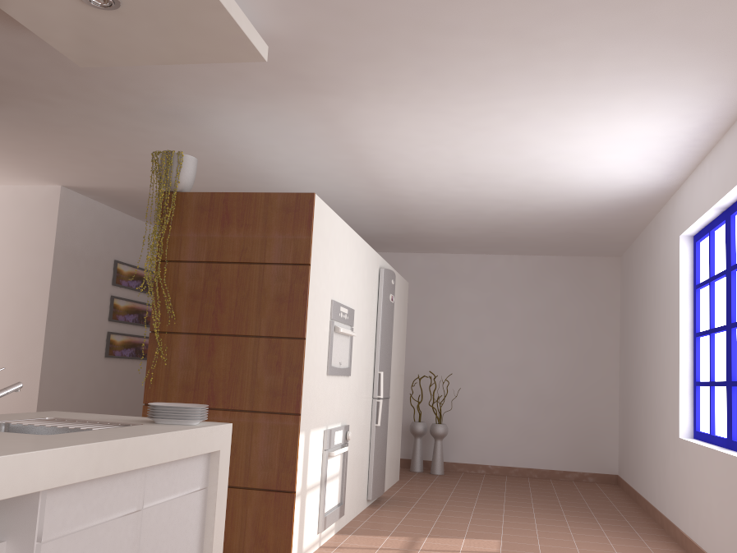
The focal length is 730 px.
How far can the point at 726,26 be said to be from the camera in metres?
2.95

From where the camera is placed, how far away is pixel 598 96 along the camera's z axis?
3721mm

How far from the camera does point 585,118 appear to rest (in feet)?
13.2

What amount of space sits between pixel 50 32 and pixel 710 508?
4.22 metres

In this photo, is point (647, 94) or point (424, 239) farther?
point (424, 239)

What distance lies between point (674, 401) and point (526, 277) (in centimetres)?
327

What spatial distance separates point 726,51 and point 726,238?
1.57 meters

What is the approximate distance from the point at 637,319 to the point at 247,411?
175 inches

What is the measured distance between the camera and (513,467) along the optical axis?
8.08m

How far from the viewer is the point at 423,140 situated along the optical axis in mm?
4554

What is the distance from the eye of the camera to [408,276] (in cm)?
863

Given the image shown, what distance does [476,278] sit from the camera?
8476mm

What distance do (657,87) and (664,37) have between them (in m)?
0.54

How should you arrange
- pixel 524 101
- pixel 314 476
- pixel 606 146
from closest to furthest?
pixel 524 101, pixel 314 476, pixel 606 146

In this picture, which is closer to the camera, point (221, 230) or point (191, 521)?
point (191, 521)

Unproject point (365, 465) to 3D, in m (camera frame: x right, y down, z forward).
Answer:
(-0.03, 1.45, 5.58)

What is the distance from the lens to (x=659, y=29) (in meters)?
3.00

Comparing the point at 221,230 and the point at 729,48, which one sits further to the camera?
the point at 221,230

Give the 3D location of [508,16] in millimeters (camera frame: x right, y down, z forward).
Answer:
(567, -1054, 2969)

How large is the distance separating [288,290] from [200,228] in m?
0.64

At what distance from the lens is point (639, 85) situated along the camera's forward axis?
3.56 m

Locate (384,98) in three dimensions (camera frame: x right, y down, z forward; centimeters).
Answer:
(9, -95, 391)

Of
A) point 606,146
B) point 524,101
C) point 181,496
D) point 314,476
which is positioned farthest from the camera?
point 606,146
